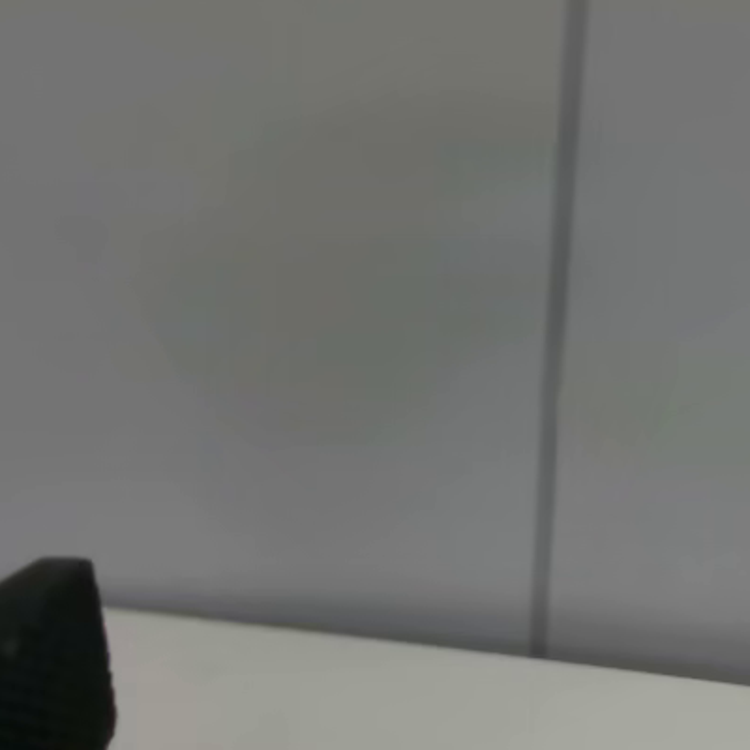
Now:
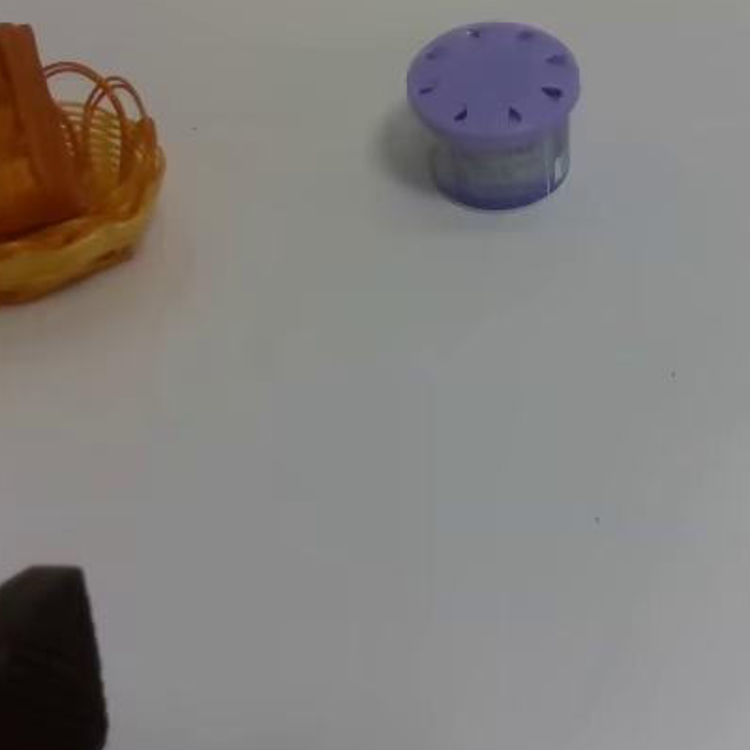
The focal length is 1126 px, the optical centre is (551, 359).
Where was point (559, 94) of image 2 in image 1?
out of view
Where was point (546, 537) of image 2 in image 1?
out of view
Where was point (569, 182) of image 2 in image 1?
out of view
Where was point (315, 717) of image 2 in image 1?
out of view
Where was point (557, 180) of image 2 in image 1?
out of view
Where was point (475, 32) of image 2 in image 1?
out of view
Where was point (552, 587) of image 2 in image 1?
out of view
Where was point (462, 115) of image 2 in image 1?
out of view
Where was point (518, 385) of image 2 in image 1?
out of view
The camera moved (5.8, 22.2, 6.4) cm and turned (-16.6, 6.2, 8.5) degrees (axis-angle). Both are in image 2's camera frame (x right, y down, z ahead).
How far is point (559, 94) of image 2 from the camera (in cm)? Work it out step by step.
Match in image 1: out of view, so can't triangulate
Depth by eye ~ 49.9 cm
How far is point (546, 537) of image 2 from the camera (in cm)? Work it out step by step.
Match in image 1: out of view, so can't triangulate
Depth by eye ~ 42.2 cm
